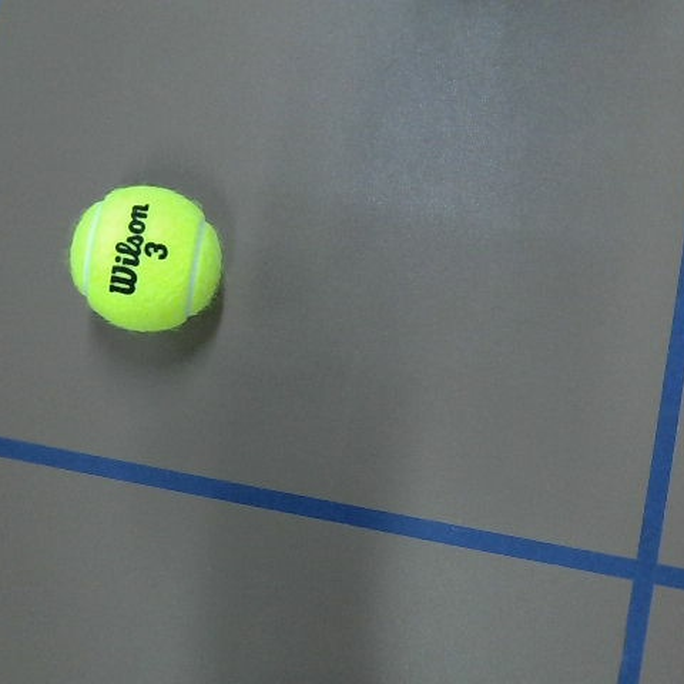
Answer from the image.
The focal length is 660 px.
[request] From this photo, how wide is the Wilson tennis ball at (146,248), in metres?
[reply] About 0.065 metres across.
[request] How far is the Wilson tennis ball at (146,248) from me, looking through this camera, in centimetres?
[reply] Maybe 28.7 centimetres.
